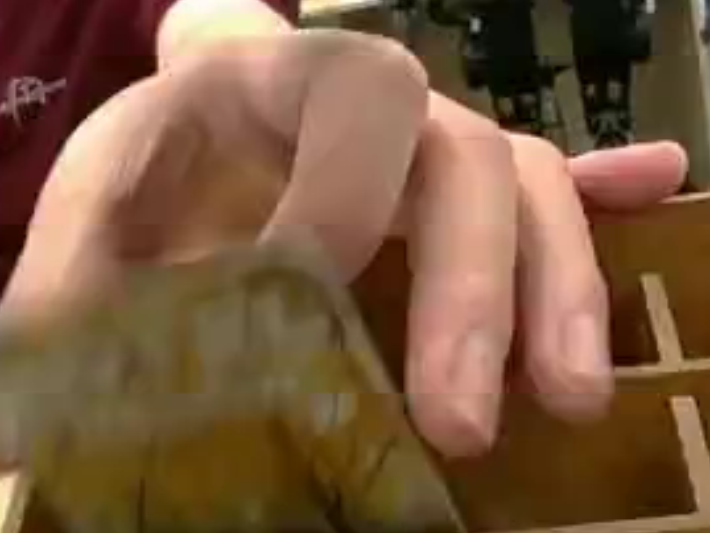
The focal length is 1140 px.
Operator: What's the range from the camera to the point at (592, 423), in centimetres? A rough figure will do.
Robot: 16 centimetres
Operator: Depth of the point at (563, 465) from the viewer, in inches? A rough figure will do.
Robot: 6 inches
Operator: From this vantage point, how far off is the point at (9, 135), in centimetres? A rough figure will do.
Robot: 78 centimetres
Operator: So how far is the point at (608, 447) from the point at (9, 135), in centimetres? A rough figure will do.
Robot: 69 centimetres
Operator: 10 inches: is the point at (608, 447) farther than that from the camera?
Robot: no
